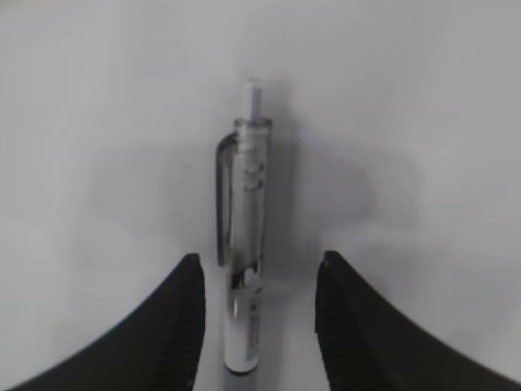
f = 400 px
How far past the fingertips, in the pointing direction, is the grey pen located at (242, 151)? 6 mm.
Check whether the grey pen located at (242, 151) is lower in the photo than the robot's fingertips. No.
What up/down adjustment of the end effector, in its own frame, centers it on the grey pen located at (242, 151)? 34 mm up.
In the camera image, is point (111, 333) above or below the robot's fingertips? Below.
